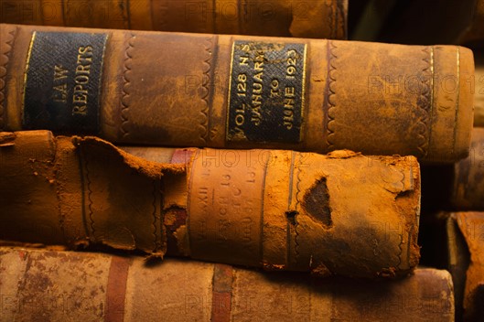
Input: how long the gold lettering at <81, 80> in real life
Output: 1.3 inches
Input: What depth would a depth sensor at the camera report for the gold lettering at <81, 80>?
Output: 16.5 inches
